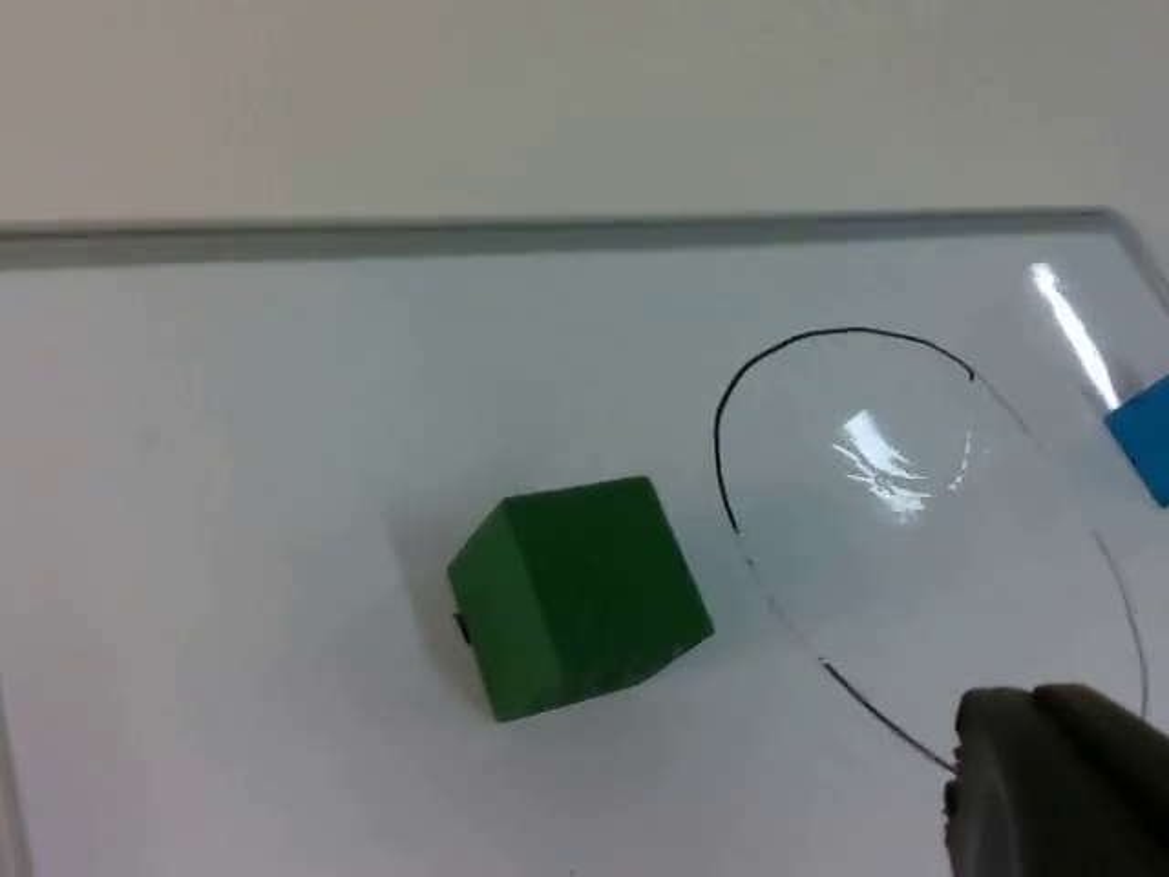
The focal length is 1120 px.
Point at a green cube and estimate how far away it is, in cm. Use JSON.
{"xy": [578, 602], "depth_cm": 29.2}
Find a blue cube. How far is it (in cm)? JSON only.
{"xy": [1138, 424], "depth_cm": 50.8}
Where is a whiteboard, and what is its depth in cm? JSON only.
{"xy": [258, 439], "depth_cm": 34.0}
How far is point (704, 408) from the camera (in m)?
0.421
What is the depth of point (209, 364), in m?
0.346
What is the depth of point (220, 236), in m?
0.371
